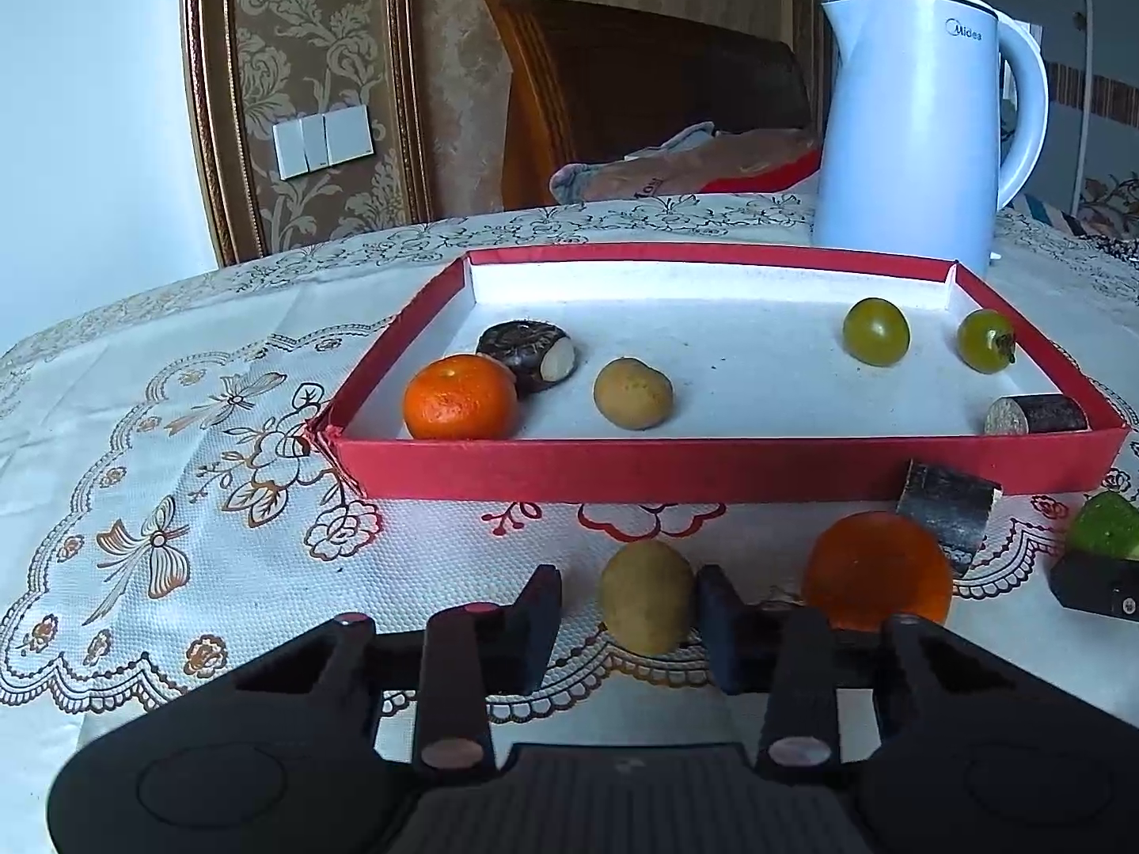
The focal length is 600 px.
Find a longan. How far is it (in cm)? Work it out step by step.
Pixel: (634, 392)
Opposite edges: (598, 375), (669, 417)
Size in pixels = √((669 - 598)² + (417 - 375)²) = 82 px
Physical size ≈ 3.3 cm
Distance = focal length · physical size / size in pixels = 600 · 3.3 / 82 = 24.1 cm
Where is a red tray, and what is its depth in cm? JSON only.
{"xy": [713, 465], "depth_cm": 19.1}
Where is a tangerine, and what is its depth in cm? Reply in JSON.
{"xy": [460, 398], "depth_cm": 21.2}
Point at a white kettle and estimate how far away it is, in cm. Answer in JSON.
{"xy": [911, 125], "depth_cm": 33.5}
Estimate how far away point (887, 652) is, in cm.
8.5
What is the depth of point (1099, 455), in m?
0.19
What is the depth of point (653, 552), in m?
0.15
